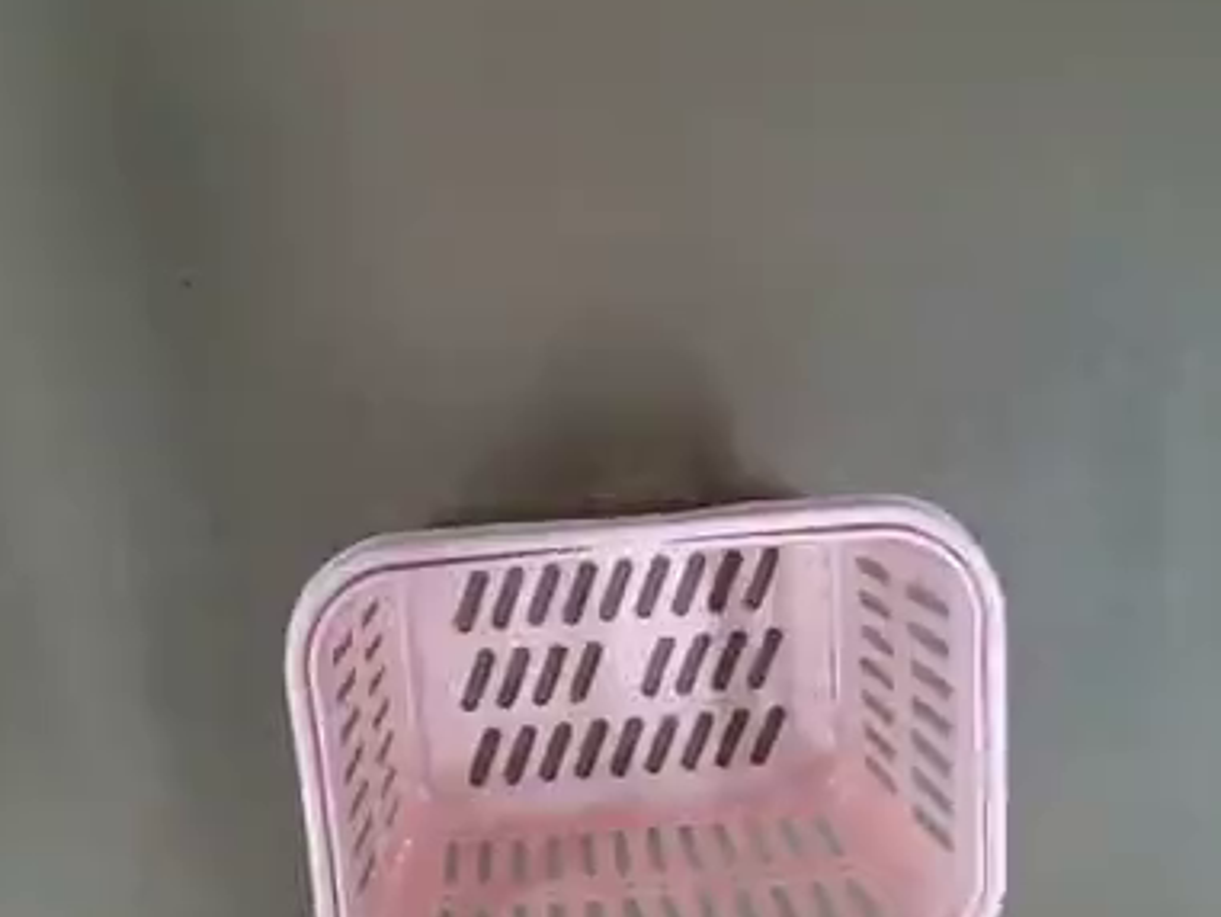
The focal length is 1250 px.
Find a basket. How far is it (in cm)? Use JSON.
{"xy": [639, 761], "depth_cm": 63.0}
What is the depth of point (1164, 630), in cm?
61.6
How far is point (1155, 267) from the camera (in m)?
0.583
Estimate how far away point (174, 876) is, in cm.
65.0
